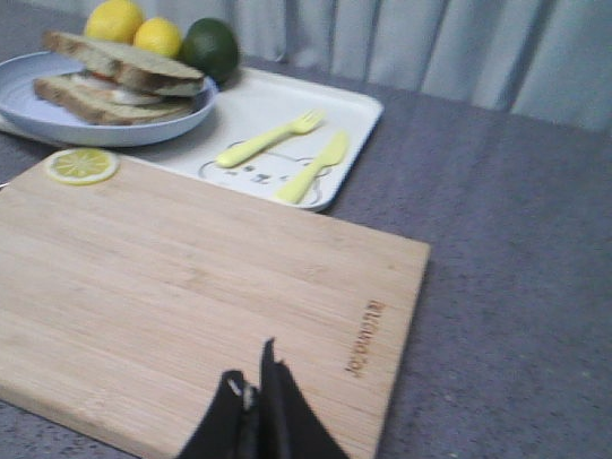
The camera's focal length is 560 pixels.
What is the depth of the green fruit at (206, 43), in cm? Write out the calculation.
Real size ≈ 6.6 cm
Endpoints: (188, 32), (238, 63)
Size in pixels = √((238 − 188)² + (63 − 32)²) = 59 px
Distance from the camera = focal length × real size / size in pixels = 560 × 6.6 / 59 = 62.6 cm
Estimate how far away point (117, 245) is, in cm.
39.6
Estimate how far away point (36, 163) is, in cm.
51.0
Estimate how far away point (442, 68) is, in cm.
69.5
